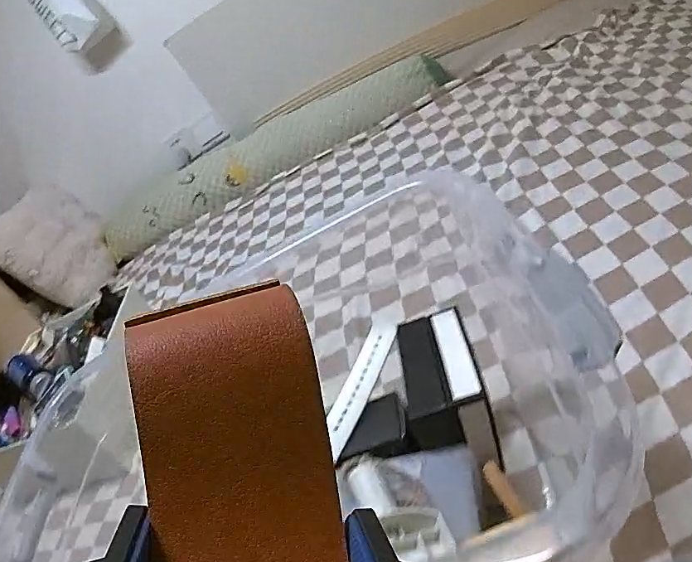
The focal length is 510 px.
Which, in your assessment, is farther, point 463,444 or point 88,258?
point 88,258

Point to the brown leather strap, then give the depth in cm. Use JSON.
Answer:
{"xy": [239, 484], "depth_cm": 10.4}

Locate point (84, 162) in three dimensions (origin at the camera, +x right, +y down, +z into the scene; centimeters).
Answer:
(-66.5, -34.1, 120.3)

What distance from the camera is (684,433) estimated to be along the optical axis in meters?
0.296

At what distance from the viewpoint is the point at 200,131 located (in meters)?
1.208

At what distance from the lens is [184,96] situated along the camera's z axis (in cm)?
115.4

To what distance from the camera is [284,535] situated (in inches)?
3.94

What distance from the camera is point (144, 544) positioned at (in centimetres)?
9.0

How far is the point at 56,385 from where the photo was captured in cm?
59.8

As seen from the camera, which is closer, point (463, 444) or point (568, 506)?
point (568, 506)

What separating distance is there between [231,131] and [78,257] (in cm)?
48.0

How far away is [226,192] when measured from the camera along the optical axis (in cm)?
114.4

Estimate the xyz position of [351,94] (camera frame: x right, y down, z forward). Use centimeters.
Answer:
(2.6, -41.6, 109.0)

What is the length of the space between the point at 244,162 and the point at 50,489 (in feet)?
3.053

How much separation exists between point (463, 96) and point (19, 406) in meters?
0.944

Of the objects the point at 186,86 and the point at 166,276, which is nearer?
the point at 166,276

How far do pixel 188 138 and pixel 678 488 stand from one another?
1.223m

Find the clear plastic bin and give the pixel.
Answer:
(592,351)

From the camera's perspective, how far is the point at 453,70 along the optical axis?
1.115 m
